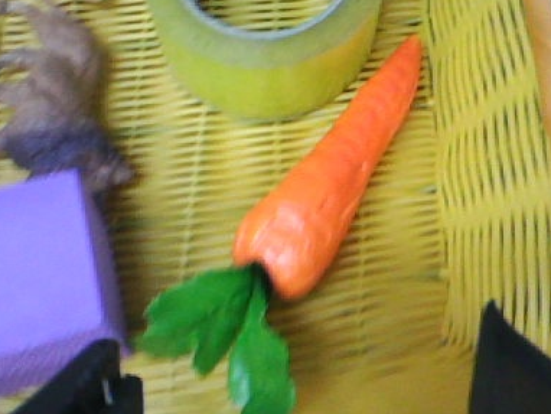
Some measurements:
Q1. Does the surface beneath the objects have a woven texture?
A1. Yes, the surface beneath the objects is woven.

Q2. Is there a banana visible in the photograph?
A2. No, there is not.

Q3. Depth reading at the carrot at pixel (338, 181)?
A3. 0.292 m from the camera.

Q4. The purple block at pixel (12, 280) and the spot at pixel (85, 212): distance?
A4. It's about 0.034 m.

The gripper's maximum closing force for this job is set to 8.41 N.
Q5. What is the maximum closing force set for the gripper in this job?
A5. The maximum closing force is set to 8.41 N.

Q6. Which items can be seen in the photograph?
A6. The photograph shows a carrot with green leaves, a purple block, a roll of tape, a brown knobbly object resembling ginger root, a yellow woven basket and dark gripper fingers.

